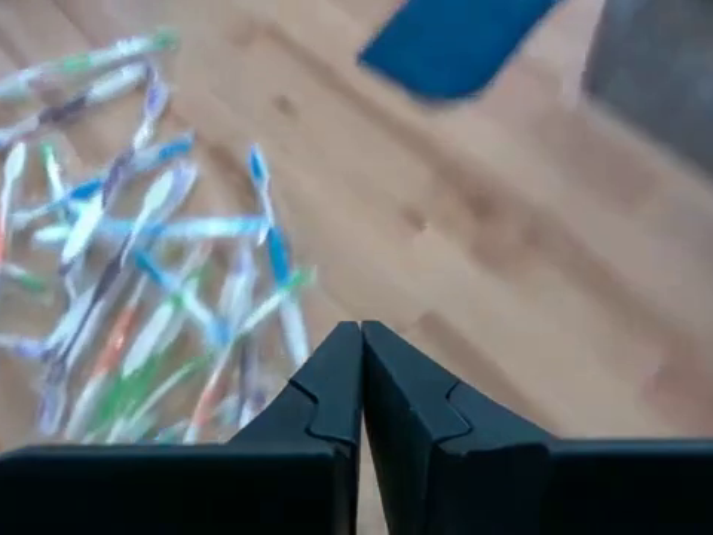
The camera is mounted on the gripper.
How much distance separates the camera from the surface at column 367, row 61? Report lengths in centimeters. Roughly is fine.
39 cm.

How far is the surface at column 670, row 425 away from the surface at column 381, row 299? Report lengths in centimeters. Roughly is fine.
19 cm.

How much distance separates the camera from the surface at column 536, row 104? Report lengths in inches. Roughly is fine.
14 in.

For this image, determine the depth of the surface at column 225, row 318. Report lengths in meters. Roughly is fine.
0.34 m.

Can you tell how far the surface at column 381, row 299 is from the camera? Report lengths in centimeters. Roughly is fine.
35 cm.

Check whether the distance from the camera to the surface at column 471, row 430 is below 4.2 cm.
No.

